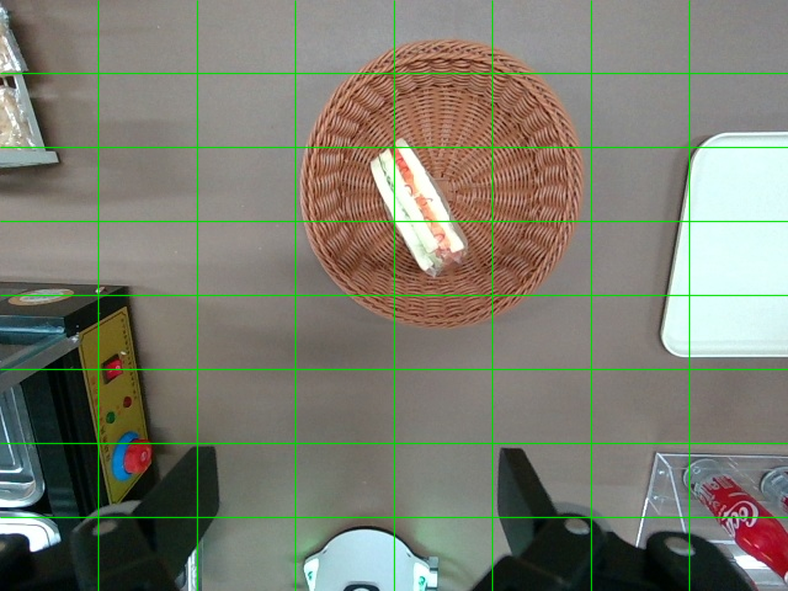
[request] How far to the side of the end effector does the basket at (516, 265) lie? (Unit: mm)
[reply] right: 150 mm
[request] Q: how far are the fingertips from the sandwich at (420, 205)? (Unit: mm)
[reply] approx. 335 mm
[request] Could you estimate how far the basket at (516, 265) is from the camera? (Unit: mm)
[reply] approx. 545 mm
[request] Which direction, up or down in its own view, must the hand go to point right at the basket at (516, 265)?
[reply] up
